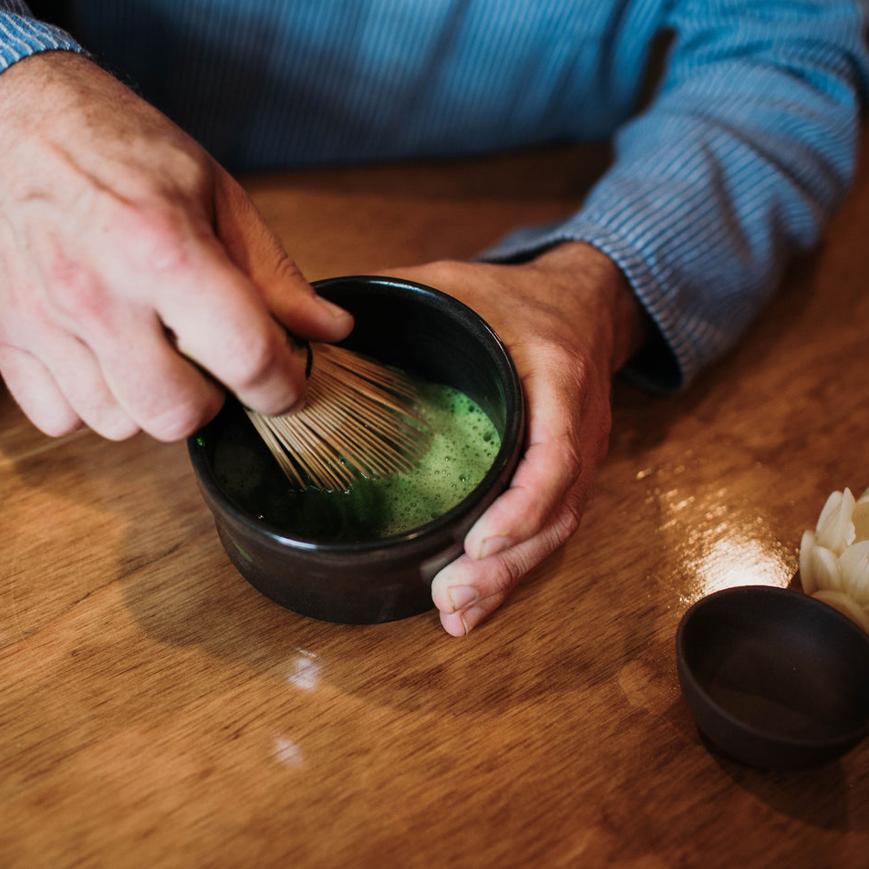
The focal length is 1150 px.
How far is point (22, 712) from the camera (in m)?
0.37
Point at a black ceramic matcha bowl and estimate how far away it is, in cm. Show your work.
Location: (414, 552)
Edge pixels: (293, 609), (464, 306)
Apparent span = sqrt((464 - 293)^2 + (609 - 306)^2) = 348 px
Real span ≈ 11.5 cm
Distance from the camera = focal length * real span / apparent span = 1150 * 11.5 / 348 = 38.0 cm
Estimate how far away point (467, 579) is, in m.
0.37
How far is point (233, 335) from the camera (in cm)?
34.1
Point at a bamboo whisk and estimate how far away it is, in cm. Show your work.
Location: (347, 422)
Edge pixels: (265, 443), (419, 399)
Apparent span = sqrt((419 - 265)^2 + (443 - 399)^2) = 160 px
Real span ≈ 5.7 cm
Distance from the camera = focal length * real span / apparent span = 1150 * 5.7 / 160 = 41.0 cm
